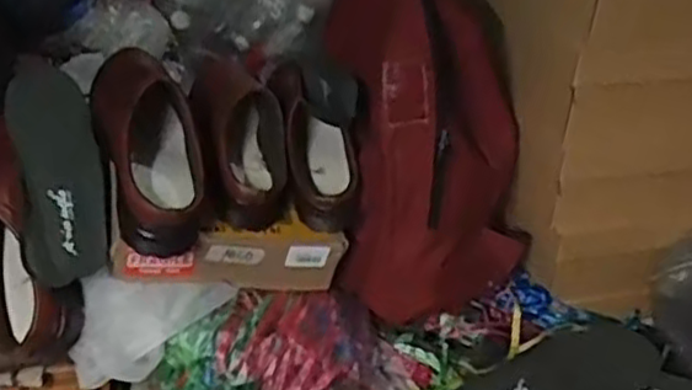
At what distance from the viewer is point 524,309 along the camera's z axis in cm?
100.5

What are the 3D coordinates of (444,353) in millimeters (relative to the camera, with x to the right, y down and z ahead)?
(120, 193, 987)

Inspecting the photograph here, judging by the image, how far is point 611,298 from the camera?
1015 mm

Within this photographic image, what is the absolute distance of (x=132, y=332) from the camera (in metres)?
0.86

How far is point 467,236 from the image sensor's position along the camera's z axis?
97.9cm

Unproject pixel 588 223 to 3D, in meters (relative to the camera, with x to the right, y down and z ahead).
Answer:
(0.274, 0.032, 0.922)

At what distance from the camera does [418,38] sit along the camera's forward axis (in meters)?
0.84

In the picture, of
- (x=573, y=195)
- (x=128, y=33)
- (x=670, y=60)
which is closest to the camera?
(x=670, y=60)

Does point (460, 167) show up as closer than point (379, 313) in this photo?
Yes

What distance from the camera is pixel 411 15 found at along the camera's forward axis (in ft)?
2.73

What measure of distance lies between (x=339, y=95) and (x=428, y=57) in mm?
110

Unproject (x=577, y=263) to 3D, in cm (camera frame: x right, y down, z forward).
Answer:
(27.6, 8.2, 97.2)

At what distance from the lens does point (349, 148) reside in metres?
0.92

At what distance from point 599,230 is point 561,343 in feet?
0.53

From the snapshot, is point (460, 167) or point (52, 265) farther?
point (460, 167)

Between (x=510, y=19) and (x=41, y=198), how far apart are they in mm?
660

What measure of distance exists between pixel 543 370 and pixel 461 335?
111 millimetres

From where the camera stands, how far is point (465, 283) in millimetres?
1005

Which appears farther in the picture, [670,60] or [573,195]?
[573,195]

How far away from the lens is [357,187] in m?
0.94

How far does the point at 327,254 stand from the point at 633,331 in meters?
0.40

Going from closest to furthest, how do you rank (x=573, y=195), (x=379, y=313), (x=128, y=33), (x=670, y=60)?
(x=670, y=60), (x=573, y=195), (x=379, y=313), (x=128, y=33)

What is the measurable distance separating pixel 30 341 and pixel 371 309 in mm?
413
